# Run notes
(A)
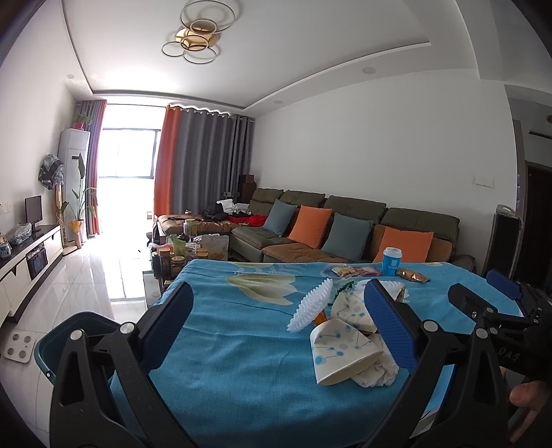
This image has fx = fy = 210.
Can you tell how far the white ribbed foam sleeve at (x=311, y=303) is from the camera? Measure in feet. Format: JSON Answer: {"answer_ft": 1.0}
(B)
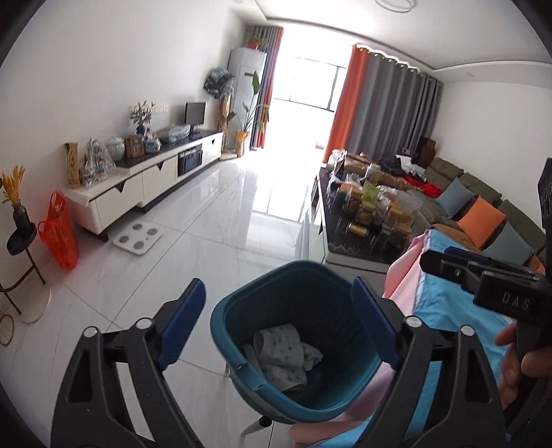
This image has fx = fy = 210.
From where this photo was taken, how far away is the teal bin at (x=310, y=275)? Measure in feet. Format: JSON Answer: {"answer_ft": 1.0}
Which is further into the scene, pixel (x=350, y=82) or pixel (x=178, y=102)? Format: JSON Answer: {"answer": "pixel (x=350, y=82)"}
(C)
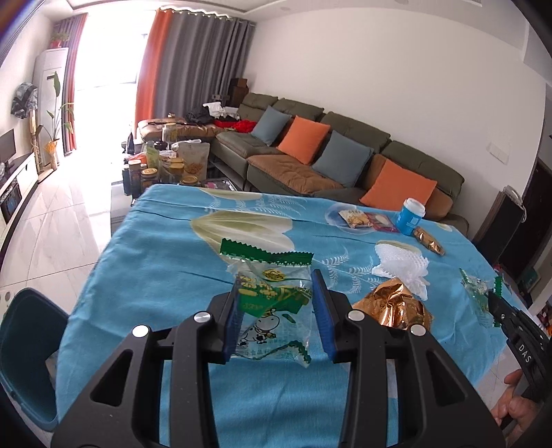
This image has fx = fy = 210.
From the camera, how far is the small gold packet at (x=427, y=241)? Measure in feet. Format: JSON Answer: {"answer_ft": 1.3}
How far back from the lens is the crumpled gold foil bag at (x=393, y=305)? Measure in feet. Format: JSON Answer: {"answer_ft": 0.7}
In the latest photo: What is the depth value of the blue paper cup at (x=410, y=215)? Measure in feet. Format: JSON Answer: {"answer_ft": 1.3}
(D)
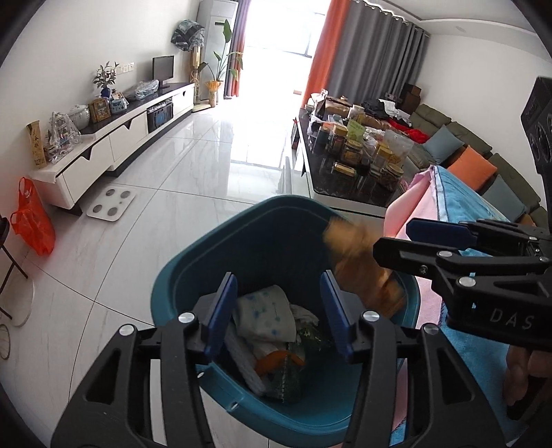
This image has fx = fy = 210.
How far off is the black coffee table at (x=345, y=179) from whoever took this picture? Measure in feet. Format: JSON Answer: {"answer_ft": 2.7}
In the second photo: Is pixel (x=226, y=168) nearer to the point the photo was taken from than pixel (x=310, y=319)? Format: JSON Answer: {"answer": false}
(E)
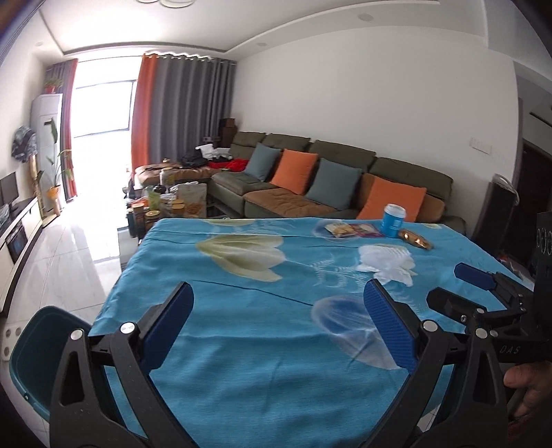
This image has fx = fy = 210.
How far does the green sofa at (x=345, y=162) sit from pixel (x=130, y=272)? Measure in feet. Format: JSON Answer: {"answer_ft": 6.0}
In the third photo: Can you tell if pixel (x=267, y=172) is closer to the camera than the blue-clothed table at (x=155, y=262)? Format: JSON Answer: {"answer": false}
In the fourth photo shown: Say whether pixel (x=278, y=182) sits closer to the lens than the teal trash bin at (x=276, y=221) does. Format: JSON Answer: {"answer": false}
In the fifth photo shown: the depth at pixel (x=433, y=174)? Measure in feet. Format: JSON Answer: {"answer_ft": 4.2}
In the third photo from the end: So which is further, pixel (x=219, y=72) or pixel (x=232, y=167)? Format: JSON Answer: {"answer": "pixel (x=219, y=72)"}
